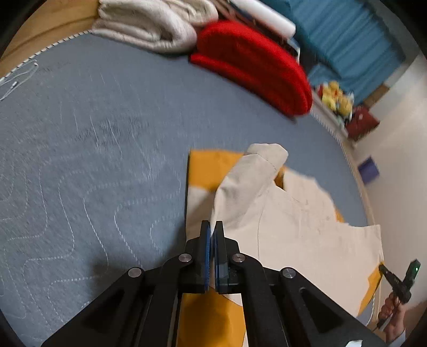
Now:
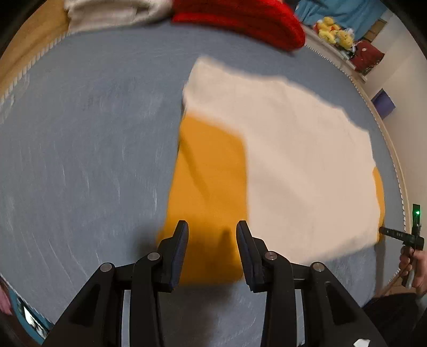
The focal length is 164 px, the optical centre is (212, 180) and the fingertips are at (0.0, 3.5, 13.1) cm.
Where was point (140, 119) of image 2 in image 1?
[139, 179]
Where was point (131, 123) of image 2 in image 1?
[129, 180]
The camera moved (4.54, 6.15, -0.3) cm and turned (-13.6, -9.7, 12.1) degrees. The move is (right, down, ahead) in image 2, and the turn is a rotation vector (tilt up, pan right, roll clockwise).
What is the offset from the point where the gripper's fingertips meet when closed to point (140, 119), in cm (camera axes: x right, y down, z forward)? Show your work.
In image 1: (139, 179)
Lens distortion: too large to triangulate
Estimated depth ≈ 23.5 cm
Right of the camera ≈ -11.6 cm
Down from the camera ≈ -9.8 cm
Offset = (right, down, depth) - fingertips = (-11.6, -9.8, 23.5) - (0.0, 3.5, 13.1) = (-11.6, -13.3, 10.4) cm
Is that point where the fingertips would close? no
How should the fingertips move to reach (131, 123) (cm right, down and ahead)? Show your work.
In image 1: (129, 180)
Lens distortion: too large to triangulate
Estimated depth ≈ 22.9 cm
Right of the camera ≈ -12.9 cm
Down from the camera ≈ -9.1 cm
Offset = (right, down, depth) - fingertips = (-12.9, -9.1, 22.9) - (0.0, 3.5, 13.1) = (-12.9, -12.6, 9.8) cm
Is that point where the fingertips would close? no
